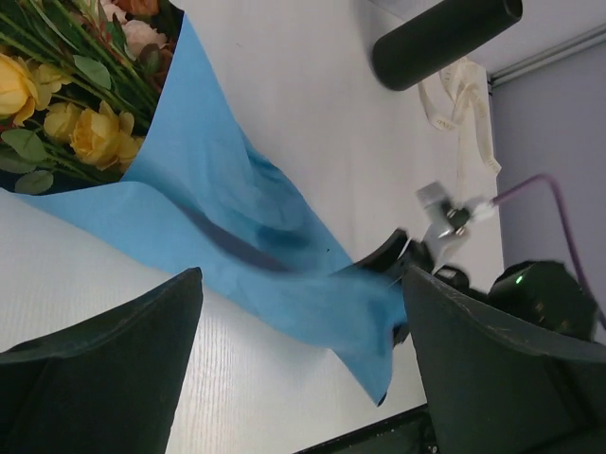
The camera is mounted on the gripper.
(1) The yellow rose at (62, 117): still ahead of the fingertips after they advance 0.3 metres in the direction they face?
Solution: no
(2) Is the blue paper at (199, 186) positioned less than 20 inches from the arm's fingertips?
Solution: yes
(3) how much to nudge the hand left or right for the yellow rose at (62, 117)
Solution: left: 0.210 metres
